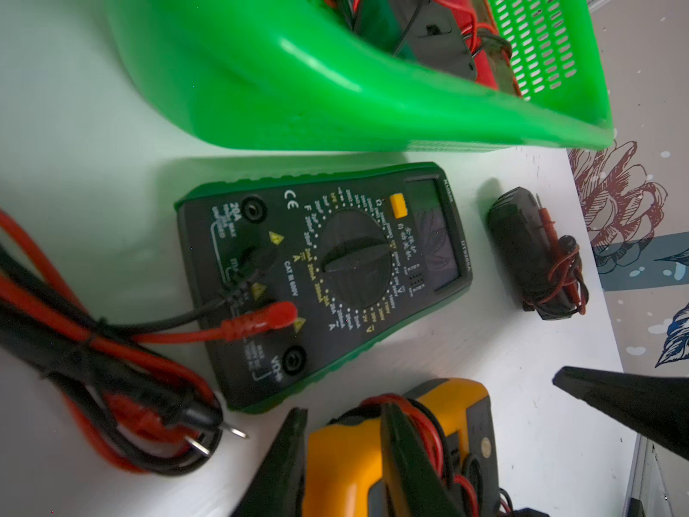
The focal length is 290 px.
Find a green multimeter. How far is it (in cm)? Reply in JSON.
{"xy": [364, 234], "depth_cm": 14.1}
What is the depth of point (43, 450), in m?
0.083
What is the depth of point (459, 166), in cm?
26.9
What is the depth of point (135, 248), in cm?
10.4
